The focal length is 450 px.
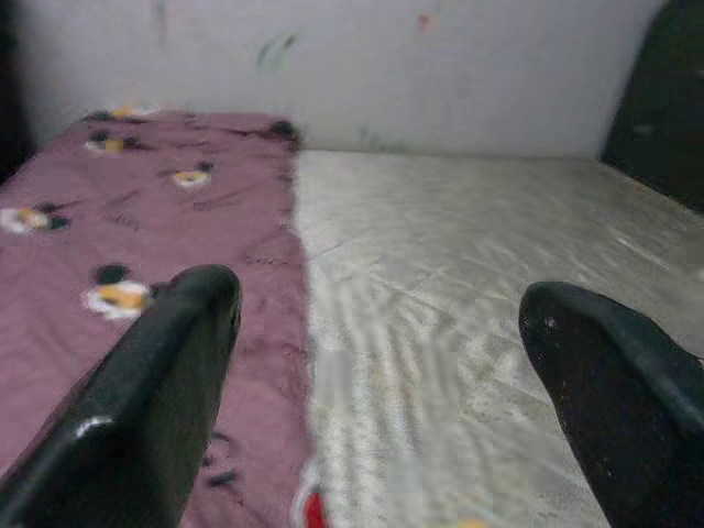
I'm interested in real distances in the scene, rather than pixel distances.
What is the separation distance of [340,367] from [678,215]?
3.646ft

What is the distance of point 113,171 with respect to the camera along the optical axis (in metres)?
1.00

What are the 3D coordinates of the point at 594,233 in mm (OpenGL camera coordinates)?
(562, 72, -1045)

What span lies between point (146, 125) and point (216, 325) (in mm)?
1266

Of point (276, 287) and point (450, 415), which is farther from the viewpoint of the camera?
point (276, 287)

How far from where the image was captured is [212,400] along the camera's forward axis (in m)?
0.09

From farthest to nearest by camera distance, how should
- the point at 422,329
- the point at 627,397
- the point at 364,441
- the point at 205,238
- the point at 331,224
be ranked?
the point at 331,224 → the point at 205,238 → the point at 422,329 → the point at 364,441 → the point at 627,397

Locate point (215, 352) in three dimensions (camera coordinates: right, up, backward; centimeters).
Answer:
(-2.7, -1.7, -8.6)

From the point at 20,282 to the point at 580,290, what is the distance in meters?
0.78

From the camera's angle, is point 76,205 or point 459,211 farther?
point 459,211

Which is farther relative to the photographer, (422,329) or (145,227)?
(145,227)

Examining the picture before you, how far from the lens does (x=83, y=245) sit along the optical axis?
0.75 m

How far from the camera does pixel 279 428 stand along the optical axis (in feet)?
1.54

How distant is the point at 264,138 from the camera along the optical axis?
4.010 feet

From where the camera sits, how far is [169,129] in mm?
1183

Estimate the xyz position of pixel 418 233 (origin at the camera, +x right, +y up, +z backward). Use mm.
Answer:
(135, 64, -947)

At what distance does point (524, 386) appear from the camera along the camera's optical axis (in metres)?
0.59

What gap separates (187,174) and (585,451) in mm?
1060

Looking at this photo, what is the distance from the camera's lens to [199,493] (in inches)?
15.48

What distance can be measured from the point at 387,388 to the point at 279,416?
0.15 metres

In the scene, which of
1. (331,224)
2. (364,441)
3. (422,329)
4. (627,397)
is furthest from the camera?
(331,224)

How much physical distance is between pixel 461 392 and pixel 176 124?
103.0cm

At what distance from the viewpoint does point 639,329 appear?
71 mm
